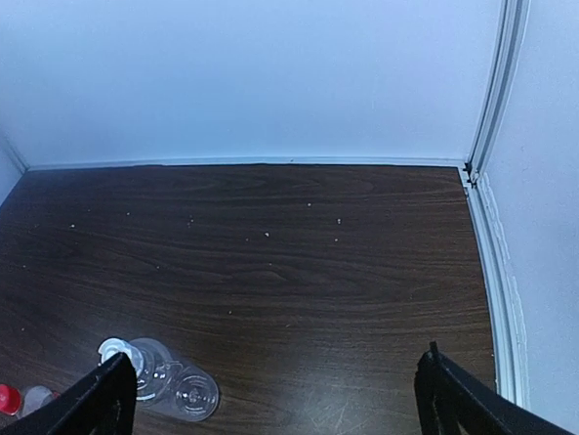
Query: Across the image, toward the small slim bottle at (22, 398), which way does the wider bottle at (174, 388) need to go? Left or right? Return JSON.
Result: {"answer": "left"}
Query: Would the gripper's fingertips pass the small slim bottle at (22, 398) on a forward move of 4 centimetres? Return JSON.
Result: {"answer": false}
